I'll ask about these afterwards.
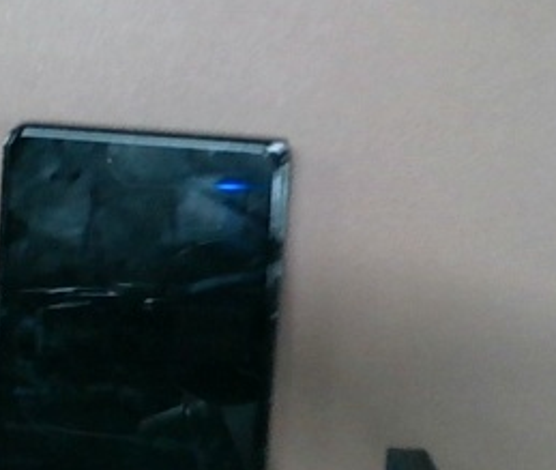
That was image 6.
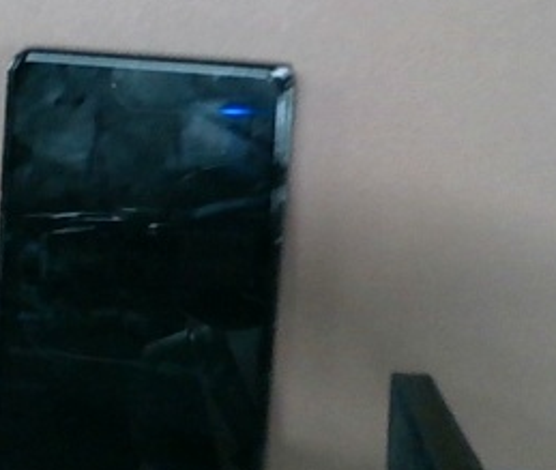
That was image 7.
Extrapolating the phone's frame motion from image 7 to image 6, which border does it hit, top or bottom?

bottom

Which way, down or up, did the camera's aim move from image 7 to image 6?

up

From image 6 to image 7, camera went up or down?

down

